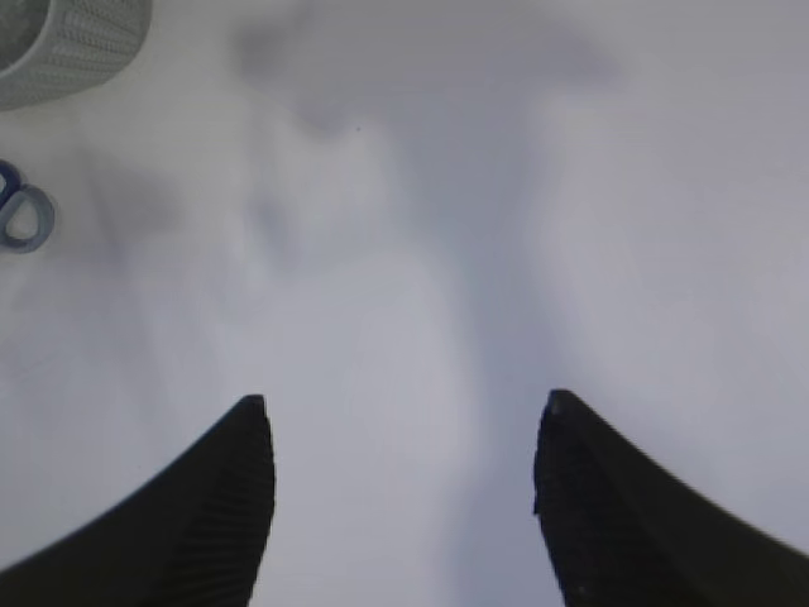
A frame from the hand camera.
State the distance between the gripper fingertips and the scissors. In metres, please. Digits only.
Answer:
0.284
